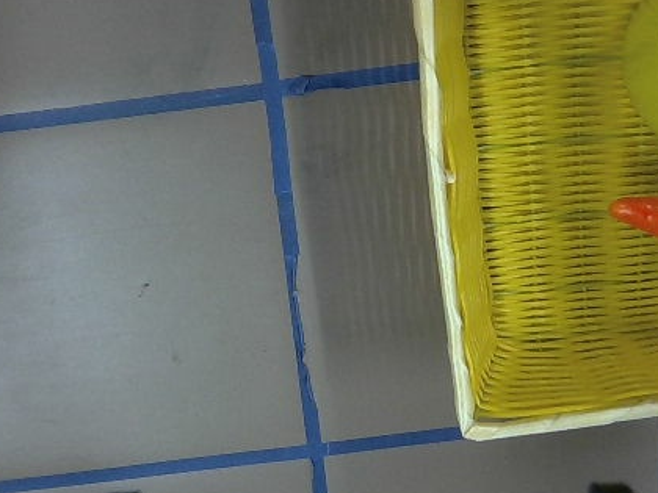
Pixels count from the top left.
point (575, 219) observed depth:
434 mm.
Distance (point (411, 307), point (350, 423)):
88 mm.
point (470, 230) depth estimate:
407 mm.
